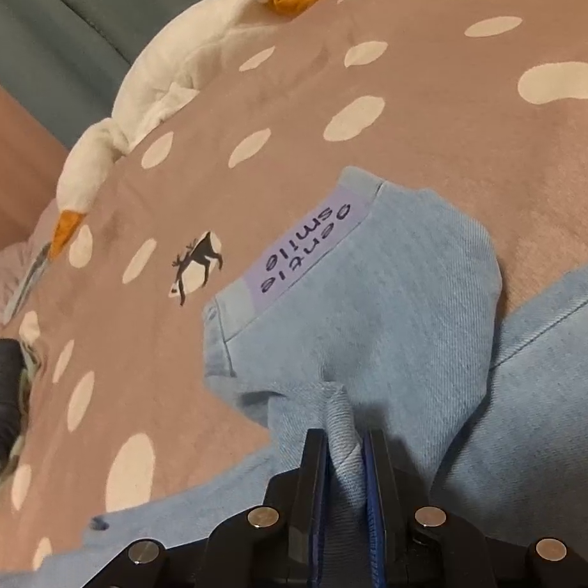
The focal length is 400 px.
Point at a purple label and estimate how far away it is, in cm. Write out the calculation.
Position in the image: (324, 227)
Edges: (251, 292), (358, 195)
Apparent span = √((358 − 251)² + (292 − 195)²) = 144 px
Real span ≈ 8.8 cm
Depth = focal length × real span / apparent span = 400 × 8.8 / 144 = 24.4 cm
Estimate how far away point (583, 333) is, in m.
0.12
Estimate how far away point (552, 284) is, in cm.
13.3
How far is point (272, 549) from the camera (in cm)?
7.3
